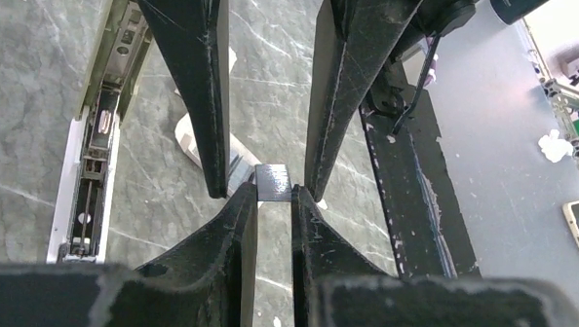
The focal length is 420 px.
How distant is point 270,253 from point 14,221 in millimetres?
166

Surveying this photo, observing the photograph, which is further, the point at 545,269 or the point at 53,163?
the point at 545,269

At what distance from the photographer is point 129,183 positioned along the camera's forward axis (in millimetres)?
279

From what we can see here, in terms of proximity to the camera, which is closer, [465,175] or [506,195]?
[465,175]

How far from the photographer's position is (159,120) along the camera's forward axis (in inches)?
12.14

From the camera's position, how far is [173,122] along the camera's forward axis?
0.315m

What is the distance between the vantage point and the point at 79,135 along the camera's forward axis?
0.256 m

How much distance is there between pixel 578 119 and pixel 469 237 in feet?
1.682

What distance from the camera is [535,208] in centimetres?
57.1

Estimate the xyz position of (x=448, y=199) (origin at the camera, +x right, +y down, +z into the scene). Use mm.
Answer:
(175, 40, 462)

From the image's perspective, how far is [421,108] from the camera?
501 millimetres

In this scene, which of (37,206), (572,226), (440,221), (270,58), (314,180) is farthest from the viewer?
(572,226)

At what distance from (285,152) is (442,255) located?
195 millimetres

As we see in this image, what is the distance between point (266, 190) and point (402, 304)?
11.8 centimetres

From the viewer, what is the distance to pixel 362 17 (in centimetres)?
10.1

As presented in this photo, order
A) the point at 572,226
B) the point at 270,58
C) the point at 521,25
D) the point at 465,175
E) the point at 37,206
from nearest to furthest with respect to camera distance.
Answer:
1. the point at 37,206
2. the point at 270,58
3. the point at 465,175
4. the point at 572,226
5. the point at 521,25

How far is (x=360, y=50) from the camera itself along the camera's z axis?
109 millimetres

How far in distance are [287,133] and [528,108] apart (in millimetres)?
516

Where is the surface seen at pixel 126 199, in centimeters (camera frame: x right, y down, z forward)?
(-10.6, 2.3, 27.5)

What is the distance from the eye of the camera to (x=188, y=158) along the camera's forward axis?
1.018ft

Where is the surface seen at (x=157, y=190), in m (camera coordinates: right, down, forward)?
(-0.090, 0.018, 0.289)

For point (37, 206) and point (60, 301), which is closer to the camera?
point (60, 301)

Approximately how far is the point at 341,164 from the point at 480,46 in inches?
16.85
